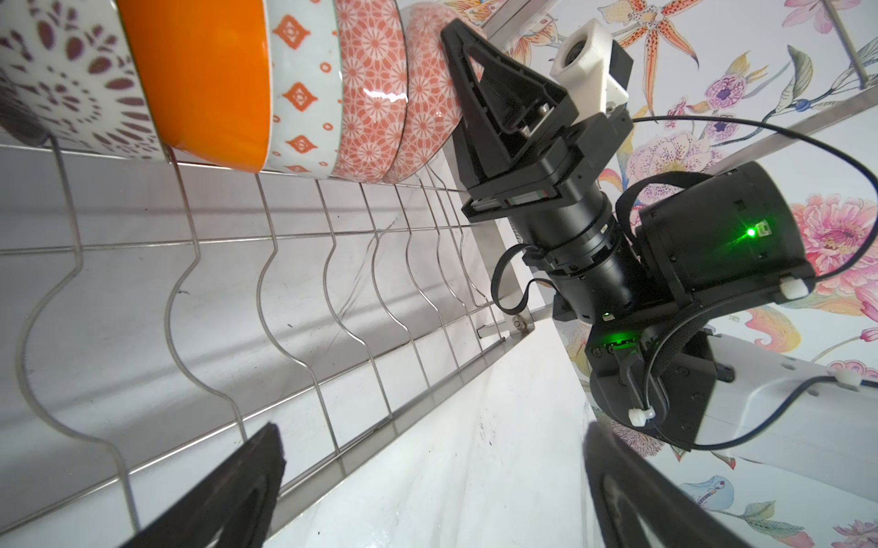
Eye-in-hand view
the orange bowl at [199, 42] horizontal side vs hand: left
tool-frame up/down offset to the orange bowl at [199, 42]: up 0.105 metres
